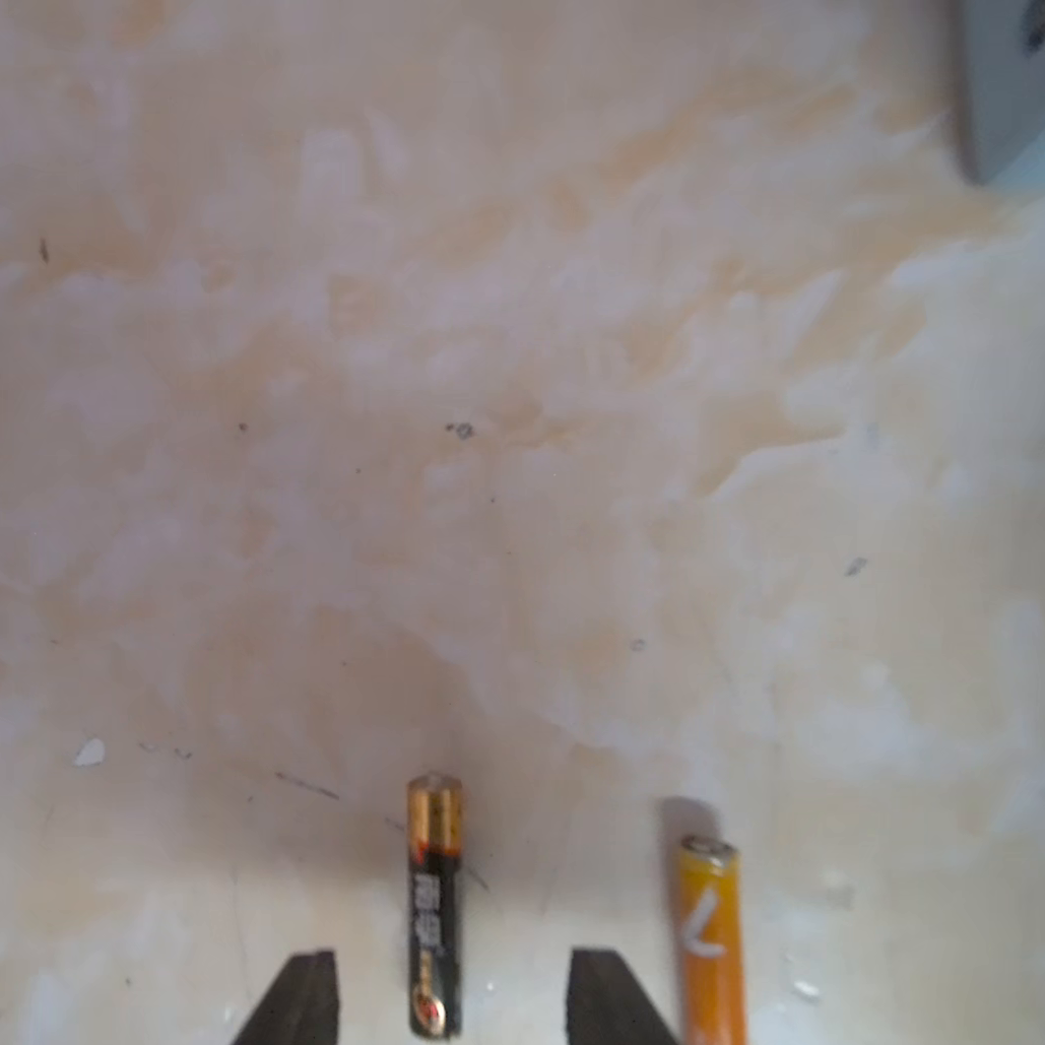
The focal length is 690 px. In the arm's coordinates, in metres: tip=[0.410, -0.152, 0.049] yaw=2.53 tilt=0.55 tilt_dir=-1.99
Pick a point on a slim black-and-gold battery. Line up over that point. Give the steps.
Slim black-and-gold battery: at (433, 819)
Where the gripper would land: (467, 906)
Offset right in the image ≈ -0.005 m
Offset up in the image ≈ 0.015 m
Image right, in the arm's axes = (cos(yaw), sin(yaw)) = (cos(2.53), sin(2.53)) = (-0.819, 0.574)
Image up, in the arm's axes = (-sin(yaw), cos(yaw)) = (-0.574, -0.819)
Move = offset right · image right + offset up · image up = -0.005 · (-0.819, 0.574) + 0.015 · (-0.574, -0.819) = (-0.005, -0.015) m
Target = tip + move = (0.410, -0.152) + (-0.005, -0.015) = (0.405, -0.167) m
Length of the move = √((-0.005)² + (-0.015)²) = 0.016 m
Already lined up (within 0.02 m)? 0.016 < 0.02, so yes
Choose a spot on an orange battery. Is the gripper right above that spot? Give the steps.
Orange battery: at (711, 860)
Where the gripper would land: (467, 906)
Offset right in the image ≈ 0.043 m
Offset up in the image ≈ 0.010 m
Image right, in the arm's axes = (cos(yaw), sin(yaw)) = (cos(2.53), sin(2.53)) = (-0.819, 0.574)
Image up, in the arm's axes = (-sin(yaw), cos(yaw)) = (-0.574, -0.819)
Move = offset right · image right + offset up · image up = 0.043 · (-0.819, 0.574) + 0.010 · (-0.574, -0.819) = (-0.041, 0.016) m
Target = tip + move = (0.410, -0.152) + (-0.041, 0.016) = (0.369, -0.136) m
Length of the move = √((-0.041)² + 0.016²) = 0.044 m
Lined up (within 0.02 m)? 0.044 ≥ 0.02, so no
